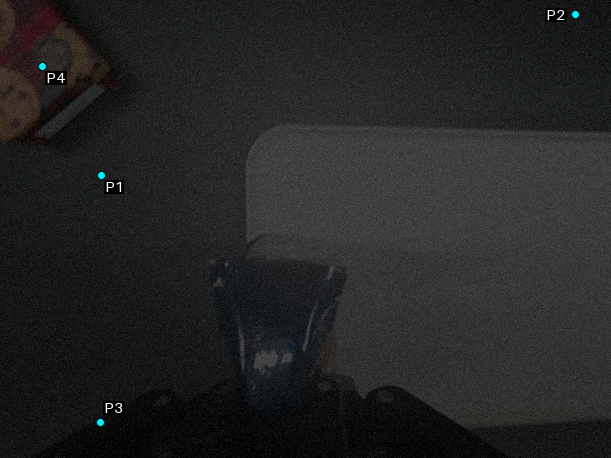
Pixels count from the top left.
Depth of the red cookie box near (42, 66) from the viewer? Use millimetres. 229 millimeters
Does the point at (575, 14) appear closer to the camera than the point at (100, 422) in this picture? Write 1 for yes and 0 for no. 0
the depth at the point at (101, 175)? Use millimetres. 261 millimeters
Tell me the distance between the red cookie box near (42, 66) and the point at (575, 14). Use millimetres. 385 millimeters
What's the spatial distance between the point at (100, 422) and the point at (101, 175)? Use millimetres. 206 millimeters
